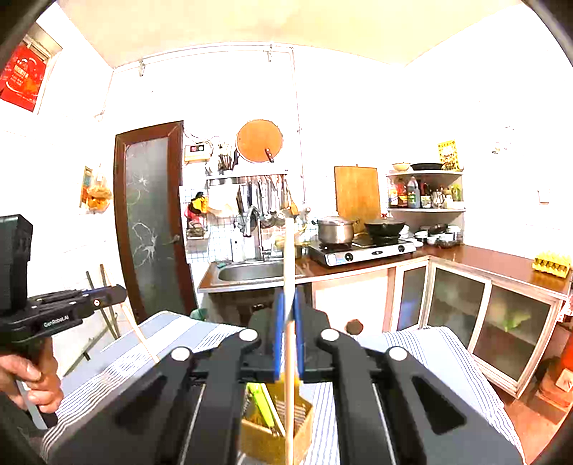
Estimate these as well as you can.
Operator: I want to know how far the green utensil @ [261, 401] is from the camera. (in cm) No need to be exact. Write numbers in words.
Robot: twenty-four centimetres
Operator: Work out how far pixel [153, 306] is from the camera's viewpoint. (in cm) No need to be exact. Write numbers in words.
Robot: one hundred fifty-eight centimetres
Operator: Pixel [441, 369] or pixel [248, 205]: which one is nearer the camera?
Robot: pixel [441, 369]
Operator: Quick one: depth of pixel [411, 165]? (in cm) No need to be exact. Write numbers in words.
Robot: one hundred sixty-six centimetres
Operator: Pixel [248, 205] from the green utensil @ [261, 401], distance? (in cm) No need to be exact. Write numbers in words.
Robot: one hundred forty-two centimetres
